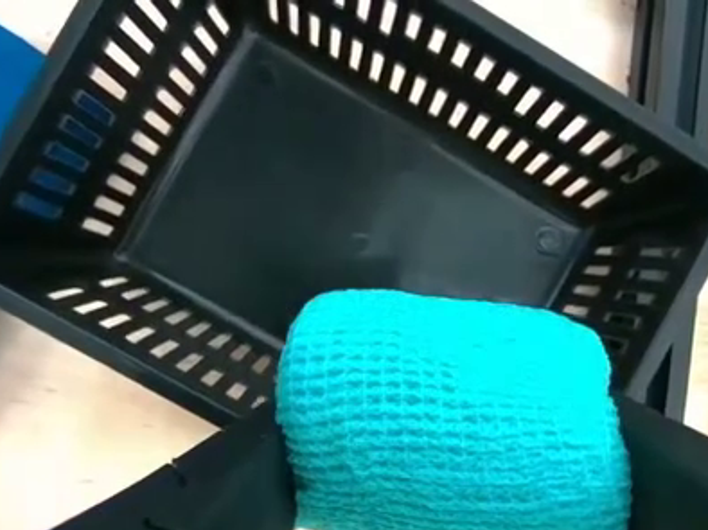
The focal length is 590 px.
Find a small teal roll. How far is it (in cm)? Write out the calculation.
Pixel: (446, 412)
Edges: (278, 411), (624, 452)
Apparent size = sqrt((624 - 278)**2 + (452 - 411)**2) = 348 px
Real size ~ 5.2 cm
Distance from the camera = focal length * real size / apparent size = 590 * 5.2 / 348 = 8.8 cm
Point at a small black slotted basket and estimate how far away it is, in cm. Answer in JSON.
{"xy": [270, 151], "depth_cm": 18.1}
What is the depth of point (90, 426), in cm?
18.1
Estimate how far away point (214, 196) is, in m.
0.180
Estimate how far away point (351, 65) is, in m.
0.174
